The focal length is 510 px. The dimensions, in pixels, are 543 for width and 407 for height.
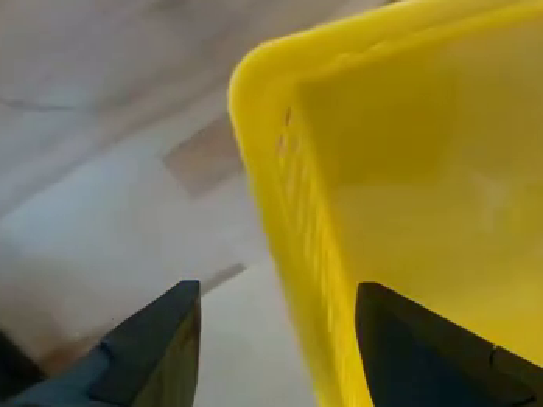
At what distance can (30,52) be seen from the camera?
0.426ft

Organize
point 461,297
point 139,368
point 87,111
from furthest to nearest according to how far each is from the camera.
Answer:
point 461,297, point 87,111, point 139,368

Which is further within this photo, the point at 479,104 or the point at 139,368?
the point at 479,104

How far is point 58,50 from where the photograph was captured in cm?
13.0

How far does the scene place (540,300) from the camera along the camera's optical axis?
0.522 feet

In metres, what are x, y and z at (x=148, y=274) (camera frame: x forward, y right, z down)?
(0.155, -0.039, 0.022)

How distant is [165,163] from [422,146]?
72 millimetres

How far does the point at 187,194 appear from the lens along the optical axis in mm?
146

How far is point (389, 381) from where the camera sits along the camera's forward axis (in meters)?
0.088

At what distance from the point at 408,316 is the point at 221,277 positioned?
0.080 metres

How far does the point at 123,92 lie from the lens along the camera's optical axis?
135 millimetres

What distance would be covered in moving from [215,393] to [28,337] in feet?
0.217

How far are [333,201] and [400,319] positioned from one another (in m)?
0.064

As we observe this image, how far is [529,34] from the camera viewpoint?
13.2cm

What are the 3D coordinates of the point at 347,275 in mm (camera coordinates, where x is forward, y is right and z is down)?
(154, 23, 22)

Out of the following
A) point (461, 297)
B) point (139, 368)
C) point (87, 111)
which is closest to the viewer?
point (139, 368)

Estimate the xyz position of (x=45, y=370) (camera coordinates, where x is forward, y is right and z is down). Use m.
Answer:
(0.167, -0.078, 0.058)

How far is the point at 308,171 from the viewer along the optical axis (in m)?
0.141

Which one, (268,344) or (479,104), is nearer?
(479,104)

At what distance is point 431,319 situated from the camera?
87 millimetres

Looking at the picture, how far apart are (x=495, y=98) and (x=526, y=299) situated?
0.211 feet

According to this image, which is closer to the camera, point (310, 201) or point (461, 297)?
point (310, 201)

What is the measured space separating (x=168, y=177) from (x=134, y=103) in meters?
0.023
